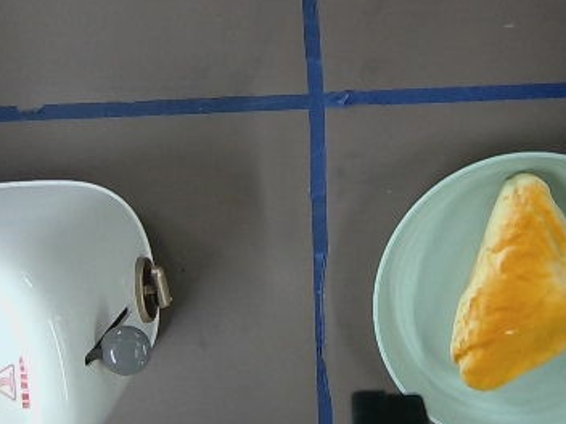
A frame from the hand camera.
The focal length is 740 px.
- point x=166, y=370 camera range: 52.4 cm
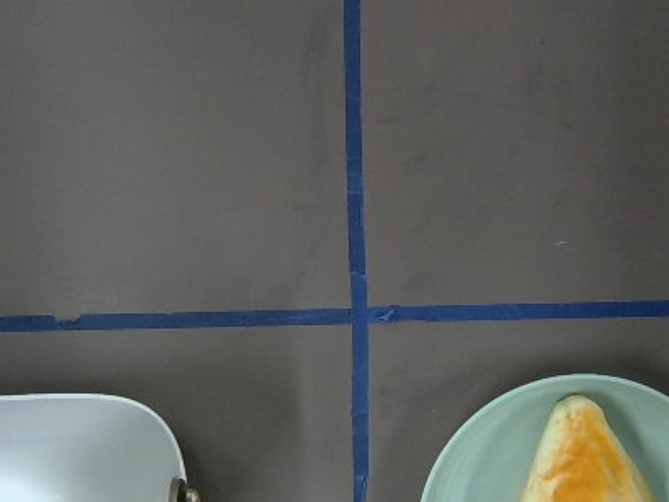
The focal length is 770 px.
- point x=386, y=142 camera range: 47.9 cm
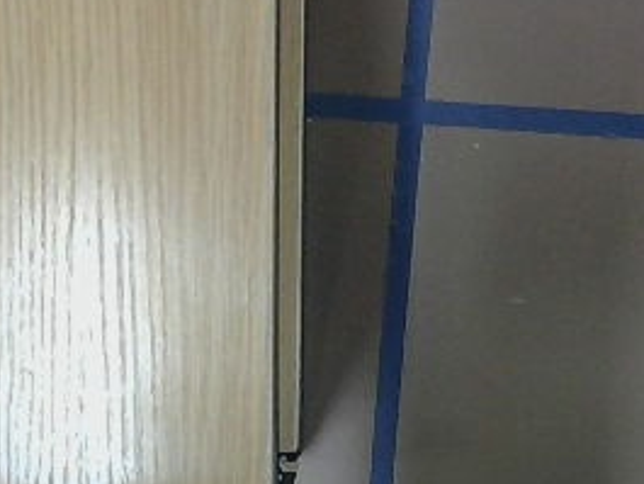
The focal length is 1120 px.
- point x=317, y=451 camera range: 47.0 cm
